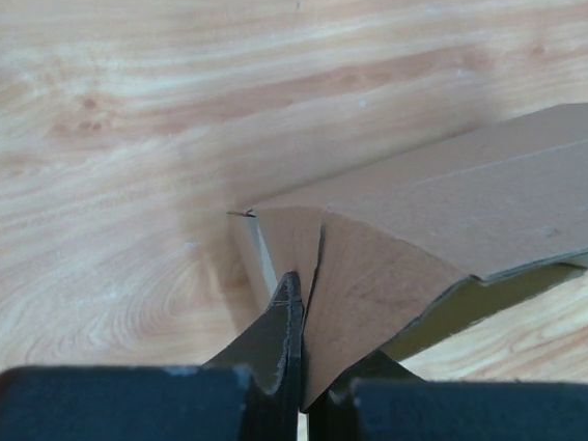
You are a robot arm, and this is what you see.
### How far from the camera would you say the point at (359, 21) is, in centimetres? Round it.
about 26 centimetres

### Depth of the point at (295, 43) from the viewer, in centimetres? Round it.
about 25 centimetres

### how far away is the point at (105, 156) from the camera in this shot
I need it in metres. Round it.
about 0.23 metres

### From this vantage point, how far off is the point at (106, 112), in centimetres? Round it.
about 23 centimetres

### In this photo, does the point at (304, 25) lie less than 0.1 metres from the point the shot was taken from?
no

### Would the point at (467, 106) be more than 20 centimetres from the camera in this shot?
yes

